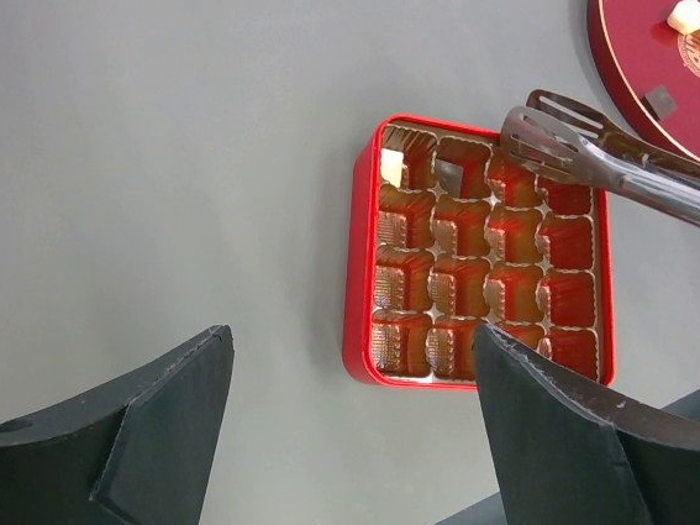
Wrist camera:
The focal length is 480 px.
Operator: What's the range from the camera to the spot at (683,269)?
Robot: I'd estimate 443 mm.
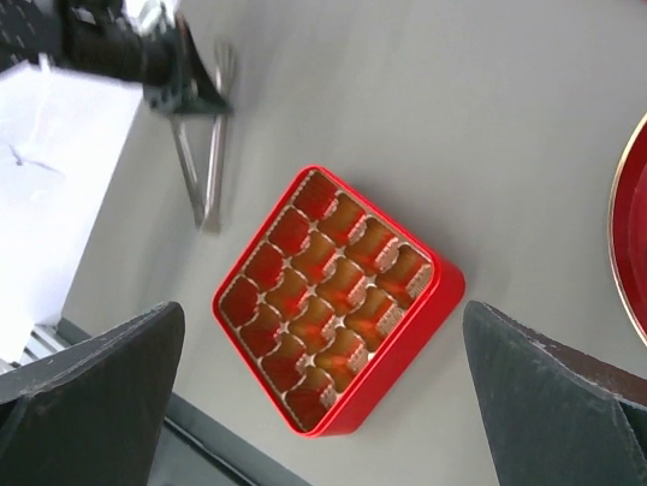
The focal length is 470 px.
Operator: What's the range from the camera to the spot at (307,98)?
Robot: I'd estimate 564 mm.
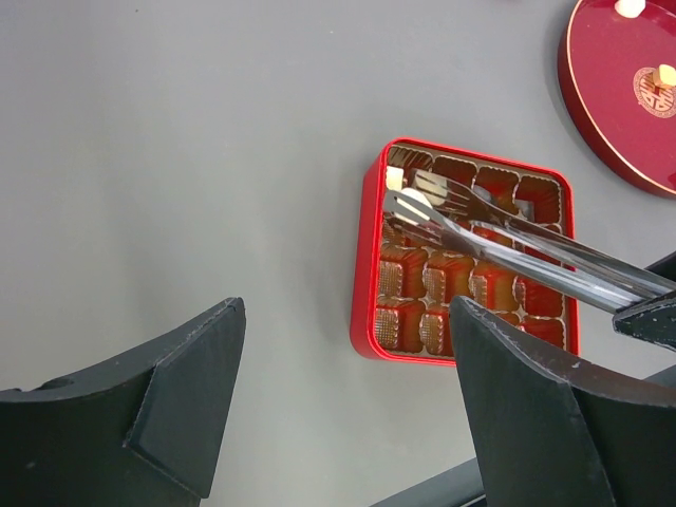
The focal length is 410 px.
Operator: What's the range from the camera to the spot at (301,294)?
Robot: I'd estimate 354 mm.
